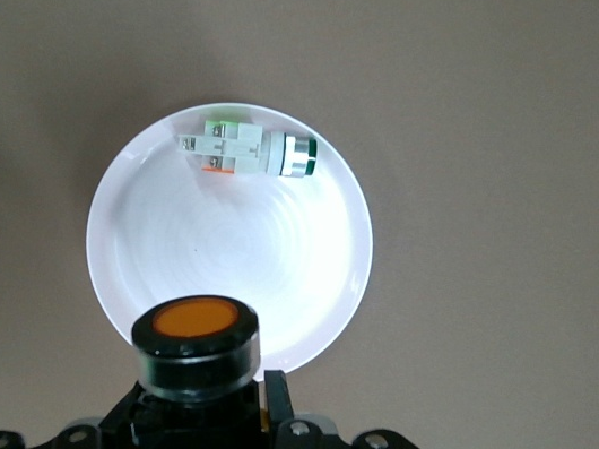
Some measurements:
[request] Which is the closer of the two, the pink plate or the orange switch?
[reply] The orange switch
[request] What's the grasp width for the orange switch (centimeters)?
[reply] 3.2 cm
